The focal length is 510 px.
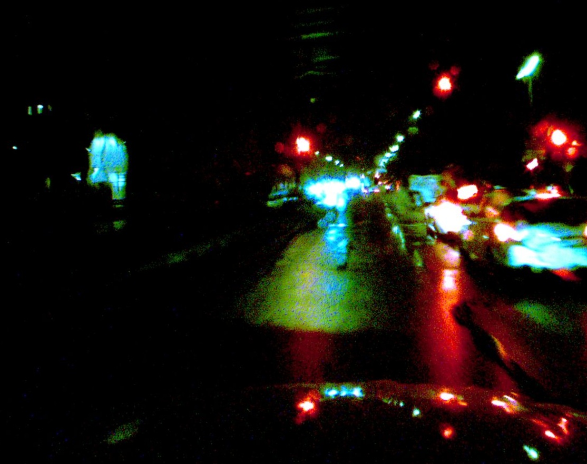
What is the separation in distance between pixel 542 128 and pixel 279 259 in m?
33.5

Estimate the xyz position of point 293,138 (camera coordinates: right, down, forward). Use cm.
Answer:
(1, -427, 2342)

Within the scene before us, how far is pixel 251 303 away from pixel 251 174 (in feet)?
30.6

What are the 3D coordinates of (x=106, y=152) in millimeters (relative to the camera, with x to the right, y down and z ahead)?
(-3435, -1467, 9637)

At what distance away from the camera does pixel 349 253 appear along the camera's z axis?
10999 mm

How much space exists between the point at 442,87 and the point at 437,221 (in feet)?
35.2

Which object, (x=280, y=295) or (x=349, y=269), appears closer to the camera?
(x=280, y=295)

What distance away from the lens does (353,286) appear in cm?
762

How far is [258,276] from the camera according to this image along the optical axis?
8.84 m

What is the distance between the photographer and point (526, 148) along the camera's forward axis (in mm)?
37757

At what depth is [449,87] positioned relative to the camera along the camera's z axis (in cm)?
2240

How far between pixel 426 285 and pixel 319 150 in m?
53.7

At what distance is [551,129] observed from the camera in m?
37.0

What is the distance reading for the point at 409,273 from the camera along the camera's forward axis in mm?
8495

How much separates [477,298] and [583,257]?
1932 mm

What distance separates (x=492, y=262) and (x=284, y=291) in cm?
338

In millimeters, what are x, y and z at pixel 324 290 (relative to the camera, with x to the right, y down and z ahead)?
(461, 828, 7460)

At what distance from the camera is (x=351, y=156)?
5621 centimetres

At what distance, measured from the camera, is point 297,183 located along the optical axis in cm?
2361
